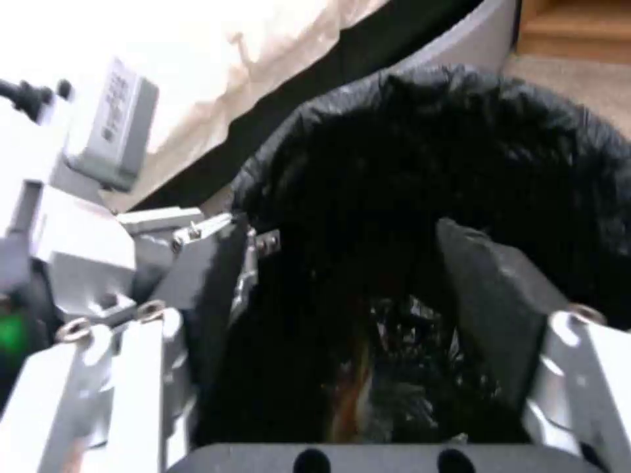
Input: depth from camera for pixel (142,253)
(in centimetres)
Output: 14.6 cm
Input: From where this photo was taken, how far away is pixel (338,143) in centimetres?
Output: 21.8 cm
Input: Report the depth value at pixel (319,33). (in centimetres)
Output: 63.3 cm
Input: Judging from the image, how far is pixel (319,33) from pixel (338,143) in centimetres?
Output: 48.9 cm
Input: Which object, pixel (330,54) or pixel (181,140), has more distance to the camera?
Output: Pixel (330,54)
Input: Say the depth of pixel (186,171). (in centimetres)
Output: 58.3 cm
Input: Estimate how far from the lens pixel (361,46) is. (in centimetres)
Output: 75.1 cm
